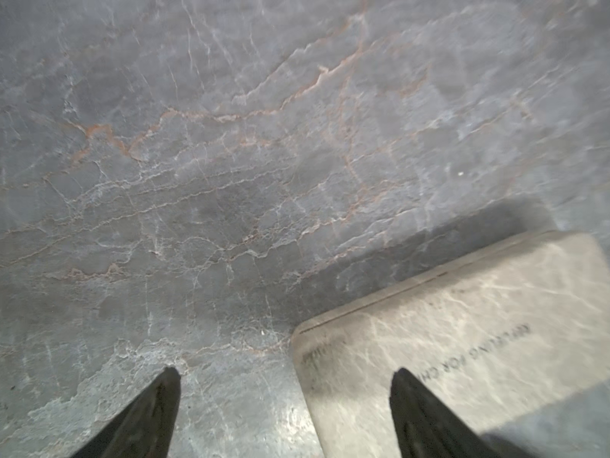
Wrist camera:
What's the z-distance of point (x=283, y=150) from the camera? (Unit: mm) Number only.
161
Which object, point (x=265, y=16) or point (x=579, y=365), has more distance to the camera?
point (x=265, y=16)
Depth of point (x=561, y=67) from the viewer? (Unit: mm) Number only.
179
